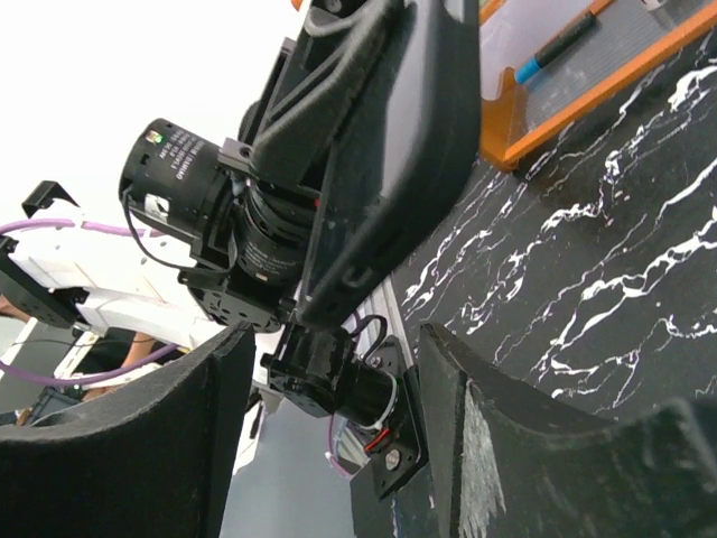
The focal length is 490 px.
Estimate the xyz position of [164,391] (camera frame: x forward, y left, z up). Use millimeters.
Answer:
(87, 35, -22)

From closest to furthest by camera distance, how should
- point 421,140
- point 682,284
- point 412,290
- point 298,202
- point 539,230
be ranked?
point 421,140
point 298,202
point 682,284
point 539,230
point 412,290

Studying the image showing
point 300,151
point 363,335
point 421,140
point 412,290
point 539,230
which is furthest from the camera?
point 363,335

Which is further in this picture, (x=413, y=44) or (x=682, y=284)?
(x=682, y=284)

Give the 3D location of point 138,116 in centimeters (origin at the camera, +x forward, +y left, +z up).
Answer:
(65.4, 29.7, 20.6)

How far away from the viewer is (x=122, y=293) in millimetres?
446

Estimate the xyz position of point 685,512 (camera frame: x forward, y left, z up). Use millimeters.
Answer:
(32, -22, -16)

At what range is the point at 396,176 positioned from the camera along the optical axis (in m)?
0.085

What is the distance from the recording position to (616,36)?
0.498m

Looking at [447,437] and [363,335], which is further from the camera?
[363,335]

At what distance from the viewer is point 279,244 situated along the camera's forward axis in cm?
26.8

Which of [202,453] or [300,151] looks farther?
[300,151]

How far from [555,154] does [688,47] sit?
0.465 feet

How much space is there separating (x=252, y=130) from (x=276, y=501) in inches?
22.72

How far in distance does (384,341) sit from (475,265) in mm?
155

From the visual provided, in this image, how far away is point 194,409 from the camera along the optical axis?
8.9 centimetres

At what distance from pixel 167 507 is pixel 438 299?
0.501 m

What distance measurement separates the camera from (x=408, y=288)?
25.33 inches

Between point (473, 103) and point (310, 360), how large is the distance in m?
0.392

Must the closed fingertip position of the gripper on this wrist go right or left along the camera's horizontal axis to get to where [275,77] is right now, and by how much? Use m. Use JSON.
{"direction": "left", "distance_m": 0.032}

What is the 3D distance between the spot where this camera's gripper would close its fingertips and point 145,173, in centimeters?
17.3

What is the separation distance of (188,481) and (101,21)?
0.683 m

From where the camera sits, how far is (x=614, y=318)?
1.117ft

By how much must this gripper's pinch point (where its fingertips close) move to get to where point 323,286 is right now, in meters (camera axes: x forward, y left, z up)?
(-0.036, 0.001, 0.015)

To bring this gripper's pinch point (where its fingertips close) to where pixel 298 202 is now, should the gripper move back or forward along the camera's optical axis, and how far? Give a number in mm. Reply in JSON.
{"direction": "forward", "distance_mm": 54}

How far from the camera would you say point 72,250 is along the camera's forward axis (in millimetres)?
386

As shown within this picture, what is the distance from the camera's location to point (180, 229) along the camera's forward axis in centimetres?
28.8
